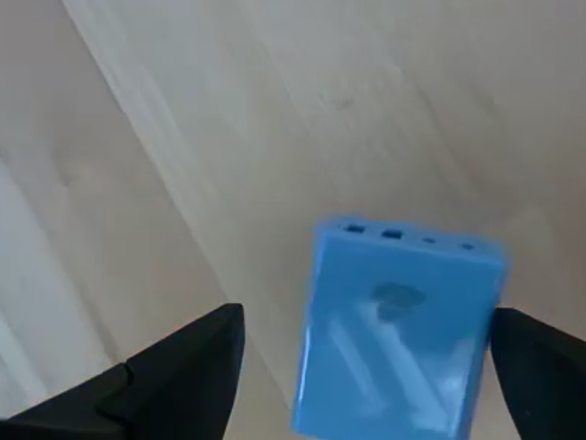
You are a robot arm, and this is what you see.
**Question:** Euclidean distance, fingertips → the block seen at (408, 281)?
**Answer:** 0.6 inches

